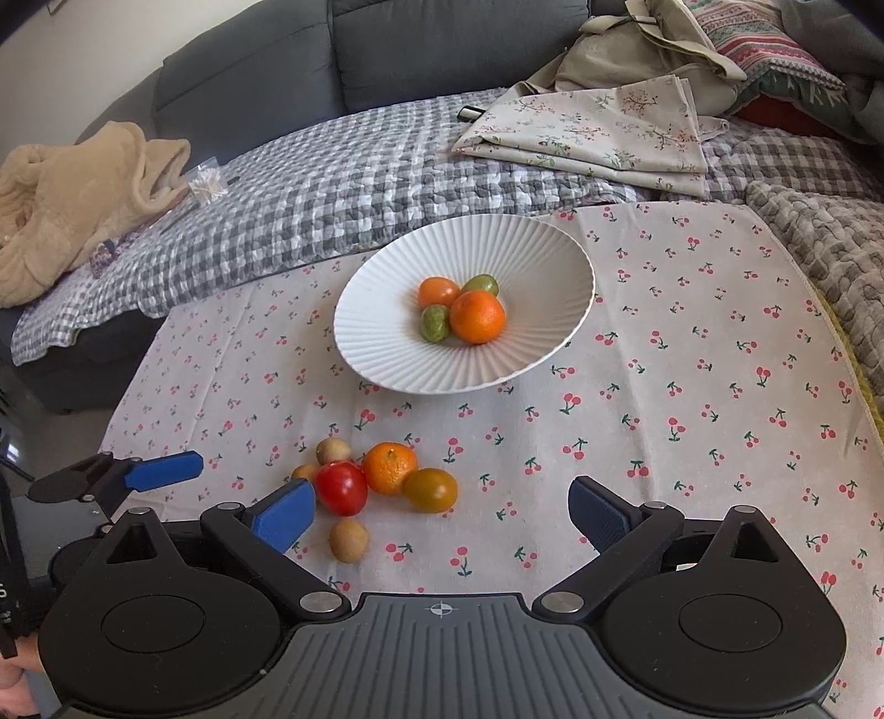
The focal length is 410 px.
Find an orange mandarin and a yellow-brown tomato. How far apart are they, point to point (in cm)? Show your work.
Orange mandarin: at (390, 467), depth ≈ 26.0 cm
Yellow-brown tomato: at (431, 490), depth ≈ 24.8 cm
Difference across the image ≈ 2.9 cm
Depth difference = 26.0 - 24.8 = 1.2 cm
Distance = √(difference across the image² + depth difference²) = √(2.9² + 1.2²) = 3.1 cm
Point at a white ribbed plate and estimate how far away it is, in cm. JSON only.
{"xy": [387, 354], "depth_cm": 32.1}
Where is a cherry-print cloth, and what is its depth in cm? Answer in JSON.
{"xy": [690, 360], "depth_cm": 27.4}
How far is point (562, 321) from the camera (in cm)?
28.6
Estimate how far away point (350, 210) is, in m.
0.463
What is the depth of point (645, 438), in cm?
25.1
